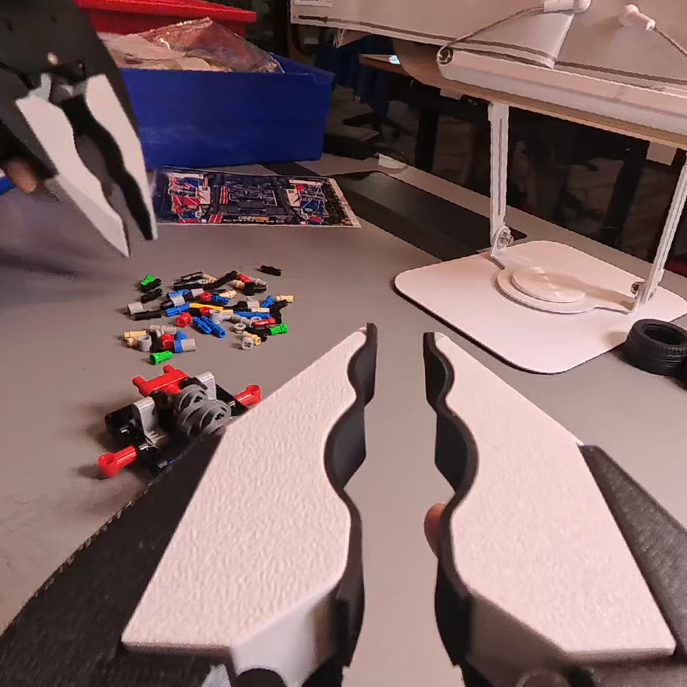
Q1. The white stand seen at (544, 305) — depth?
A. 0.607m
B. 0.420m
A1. B

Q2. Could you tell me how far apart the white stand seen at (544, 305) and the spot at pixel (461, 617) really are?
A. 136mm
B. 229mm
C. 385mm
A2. C

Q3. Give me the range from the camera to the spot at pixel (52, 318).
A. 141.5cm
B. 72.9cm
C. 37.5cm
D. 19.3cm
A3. C

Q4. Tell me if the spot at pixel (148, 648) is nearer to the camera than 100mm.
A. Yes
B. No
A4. A

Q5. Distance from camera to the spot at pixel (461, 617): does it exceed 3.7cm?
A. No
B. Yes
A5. B

